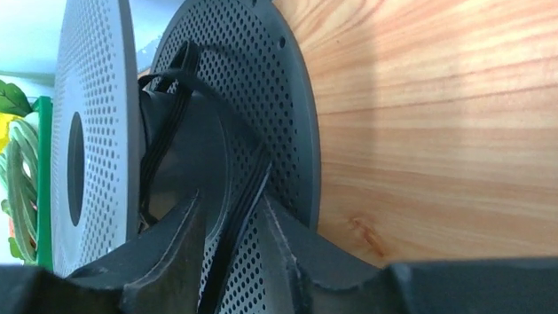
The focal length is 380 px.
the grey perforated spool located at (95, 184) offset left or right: 4.6cm to the left
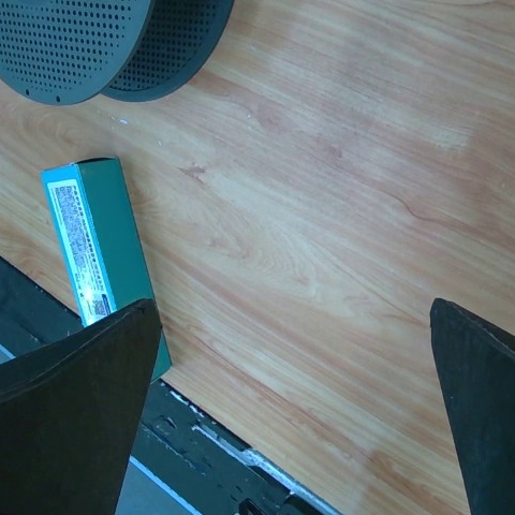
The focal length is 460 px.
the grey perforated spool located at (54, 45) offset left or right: 13.5cm to the left
